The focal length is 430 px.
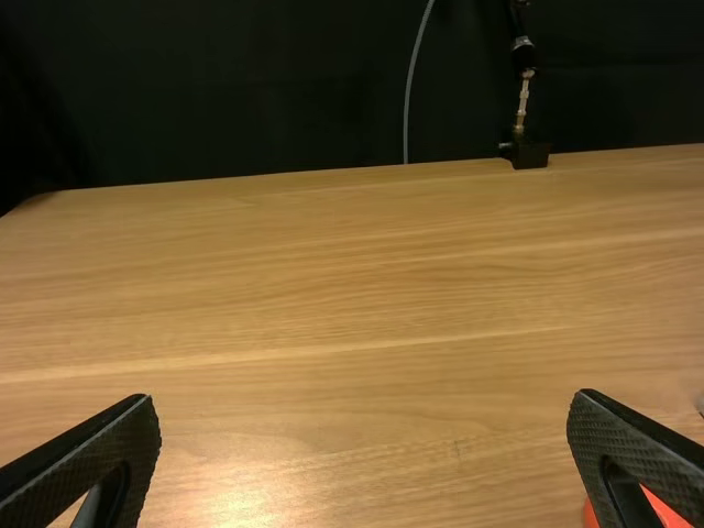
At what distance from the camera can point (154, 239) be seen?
45.5cm

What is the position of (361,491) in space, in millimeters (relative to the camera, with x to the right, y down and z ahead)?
(3, 119, 223)

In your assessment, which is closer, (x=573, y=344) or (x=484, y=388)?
(x=484, y=388)

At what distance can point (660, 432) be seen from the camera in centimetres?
6.6

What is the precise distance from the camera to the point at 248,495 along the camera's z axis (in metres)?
0.223

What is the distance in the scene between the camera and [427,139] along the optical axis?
0.684 m

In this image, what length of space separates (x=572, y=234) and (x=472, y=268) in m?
0.124

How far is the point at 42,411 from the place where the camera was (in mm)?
274

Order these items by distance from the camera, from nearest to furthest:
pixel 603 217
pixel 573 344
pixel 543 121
1. pixel 573 344
2. pixel 603 217
3. pixel 543 121

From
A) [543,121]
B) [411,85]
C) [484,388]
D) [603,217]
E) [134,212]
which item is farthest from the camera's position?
[543,121]

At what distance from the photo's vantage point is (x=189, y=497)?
0.733 feet

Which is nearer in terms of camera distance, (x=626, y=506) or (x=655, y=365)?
(x=626, y=506)

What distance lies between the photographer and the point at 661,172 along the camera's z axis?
54.5cm

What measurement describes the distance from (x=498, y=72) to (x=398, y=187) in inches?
10.61

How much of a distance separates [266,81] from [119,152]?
253 mm

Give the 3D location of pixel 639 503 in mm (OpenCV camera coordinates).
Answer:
(42, 36, 63)

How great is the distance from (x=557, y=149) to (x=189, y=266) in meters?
0.615

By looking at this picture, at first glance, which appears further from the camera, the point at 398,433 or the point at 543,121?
the point at 543,121

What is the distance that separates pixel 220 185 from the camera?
1.860ft

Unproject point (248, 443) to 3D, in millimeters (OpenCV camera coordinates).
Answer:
(-63, 106, 249)

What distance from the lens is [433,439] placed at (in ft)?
0.806

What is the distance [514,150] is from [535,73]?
3.92 inches

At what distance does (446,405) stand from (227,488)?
0.438 feet
